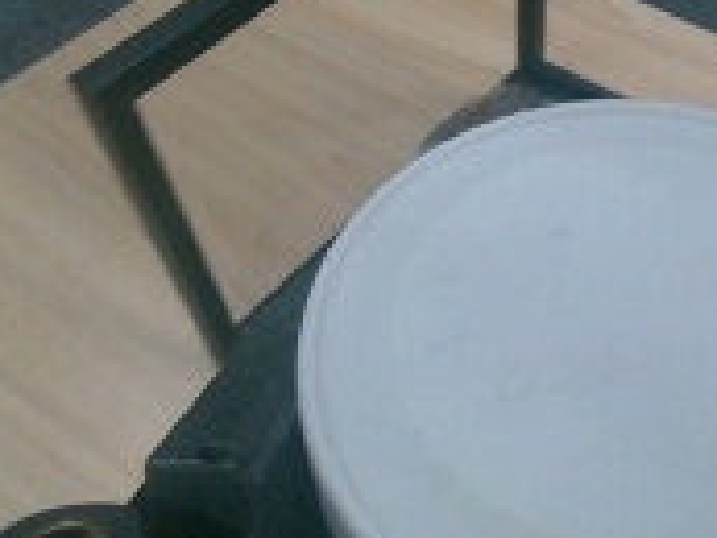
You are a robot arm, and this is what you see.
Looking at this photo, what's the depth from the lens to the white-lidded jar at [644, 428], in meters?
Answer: Depth: 0.071 meters.
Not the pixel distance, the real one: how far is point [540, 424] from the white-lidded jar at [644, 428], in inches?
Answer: It comes to 0.3 inches.
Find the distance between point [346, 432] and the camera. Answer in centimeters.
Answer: It's roughly 7.4 centimeters from the lens.
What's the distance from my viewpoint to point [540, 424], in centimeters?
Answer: That's 7.3 centimeters.
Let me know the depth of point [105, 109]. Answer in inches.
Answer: 11.6 inches, roughly.
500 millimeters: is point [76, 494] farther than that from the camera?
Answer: nope
